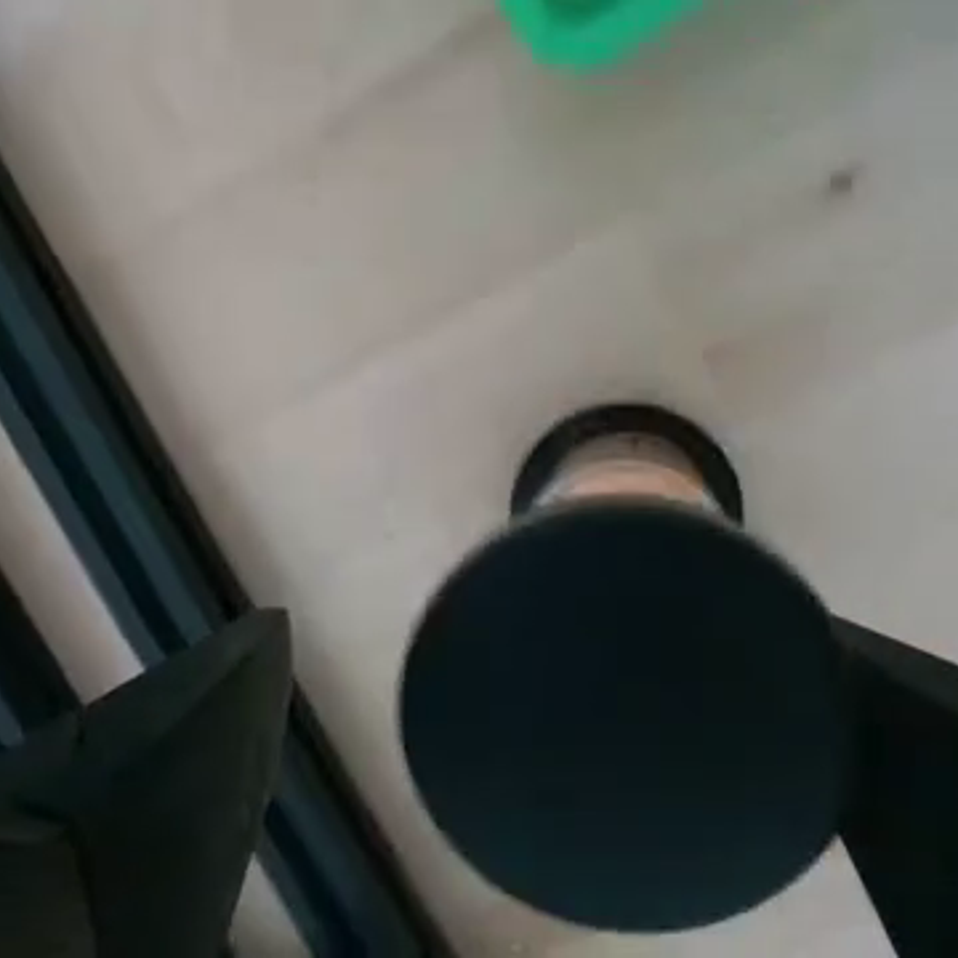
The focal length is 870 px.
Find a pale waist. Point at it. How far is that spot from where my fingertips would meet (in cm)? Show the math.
Where the fingertips would meet: pixel (534, 639), depth ≈ 11.0 cm
Pale waist: pixel (624, 642), depth ≈ 8.3 cm
Ahead = object depth - fingertip depth = 8.3 - 11.0 = -2.7 cm
Right of the fingertips ≈ 0.6 cm
Down from the fingertips ≈ -0.4 cm
Straight-line distance = √(ahead² + right² + down²) = √((-2.7)² + 0.6² + (-0.4)²) = 2.8 cm
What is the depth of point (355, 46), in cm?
16.7
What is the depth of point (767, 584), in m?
0.08
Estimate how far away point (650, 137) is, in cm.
16.1
